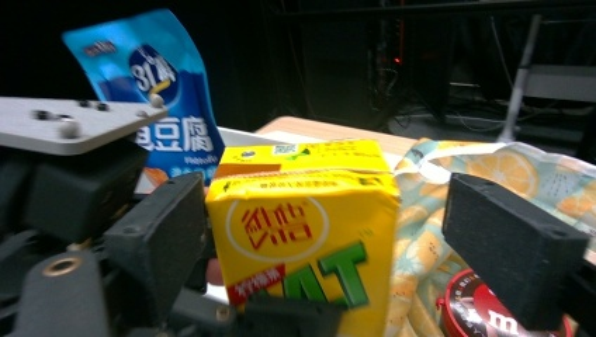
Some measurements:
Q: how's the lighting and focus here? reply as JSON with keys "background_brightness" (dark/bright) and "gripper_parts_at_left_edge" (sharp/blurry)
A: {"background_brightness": "dark", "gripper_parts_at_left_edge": "blurry"}
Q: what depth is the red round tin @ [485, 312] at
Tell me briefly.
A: 18.5cm or so.
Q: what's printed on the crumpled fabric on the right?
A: orange citrus slices
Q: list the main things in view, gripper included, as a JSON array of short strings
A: ["black gripper", "yellow box", "blue snack pouch", "patterned fabric", "red round item with a white m"]
